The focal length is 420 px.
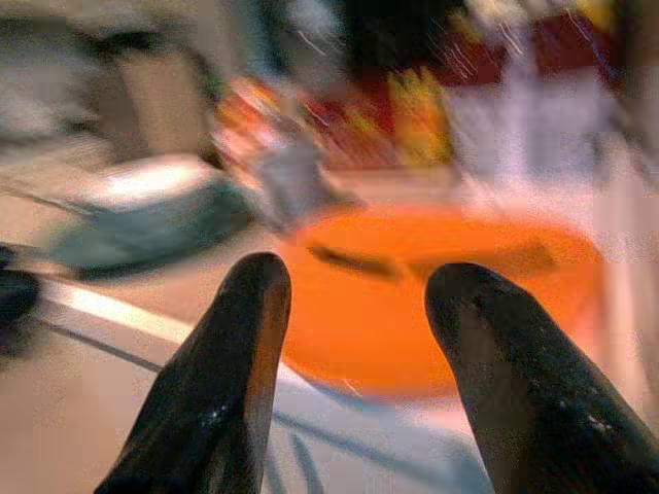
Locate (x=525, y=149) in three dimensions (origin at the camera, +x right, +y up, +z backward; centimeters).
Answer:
(20.8, 9.7, -44.1)

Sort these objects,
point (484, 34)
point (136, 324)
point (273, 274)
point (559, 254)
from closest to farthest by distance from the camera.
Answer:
point (273, 274) → point (559, 254) → point (136, 324) → point (484, 34)

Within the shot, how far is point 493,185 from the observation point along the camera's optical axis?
470 mm

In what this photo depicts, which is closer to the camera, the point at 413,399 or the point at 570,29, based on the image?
the point at 413,399

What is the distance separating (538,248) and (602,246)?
0.05 meters

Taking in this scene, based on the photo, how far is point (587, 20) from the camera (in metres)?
0.38

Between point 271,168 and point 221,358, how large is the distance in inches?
14.66

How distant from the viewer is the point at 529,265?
279 mm

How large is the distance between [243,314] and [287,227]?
37.0cm

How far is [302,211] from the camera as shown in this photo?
435 mm

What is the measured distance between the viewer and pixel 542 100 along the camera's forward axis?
416mm

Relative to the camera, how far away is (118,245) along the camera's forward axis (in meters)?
0.47

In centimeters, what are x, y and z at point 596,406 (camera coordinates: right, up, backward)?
(3.6, -2.3, -5.6)

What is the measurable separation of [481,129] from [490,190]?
69 mm

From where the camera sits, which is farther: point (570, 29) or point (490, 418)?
point (570, 29)

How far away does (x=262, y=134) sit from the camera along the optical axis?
2.177 feet

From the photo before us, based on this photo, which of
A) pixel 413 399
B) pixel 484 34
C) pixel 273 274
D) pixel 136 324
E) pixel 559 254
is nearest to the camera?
pixel 273 274

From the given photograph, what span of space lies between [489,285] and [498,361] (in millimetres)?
18

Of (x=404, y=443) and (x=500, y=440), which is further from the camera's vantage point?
(x=404, y=443)

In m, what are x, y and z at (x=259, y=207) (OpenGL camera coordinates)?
(-0.075, 0.036, -0.446)

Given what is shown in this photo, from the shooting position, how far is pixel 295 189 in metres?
0.42

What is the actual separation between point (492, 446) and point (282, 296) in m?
0.05

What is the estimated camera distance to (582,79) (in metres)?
0.39
